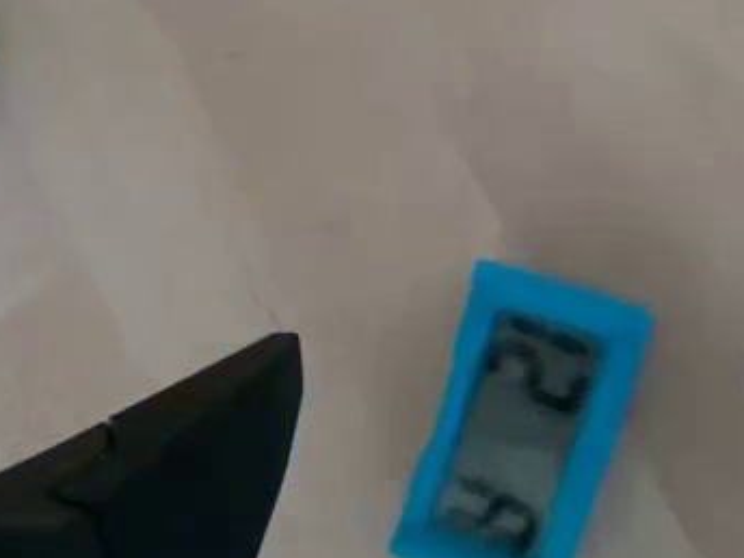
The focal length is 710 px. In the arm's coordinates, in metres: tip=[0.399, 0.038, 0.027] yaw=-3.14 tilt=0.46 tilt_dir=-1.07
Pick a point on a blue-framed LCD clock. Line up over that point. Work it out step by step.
Blue-framed LCD clock: pixel (550, 344)
Where the gripper would land: (554, 345)
Error right in the picture: about -0.001 m
Error up in the picture: about 0.000 m
Picture right, in the arm's axes = (cos(yaw), sin(yaw)) = (cos(-3.14), sin(-3.14)) = (-1.000, -0.002)
Picture up, in the arm's axes = (-sin(yaw), cos(yaw)) = (0.002, -1.000)
Move = error right * picture right + error up * picture up = -0.001 * (-1.000, -0.002) + 0.000 * (0.002, -1.000) = (0.001, 0.000) m
Goal = tip + move = (0.399, 0.038) + (0.001, 0.000) = (0.400, 0.038) m
Length of the move = sqrt(0.001^2 + 0.000^2) = 0.001 m
Already lined up (within 0.02 m)? 0.001 < 0.02, so yes
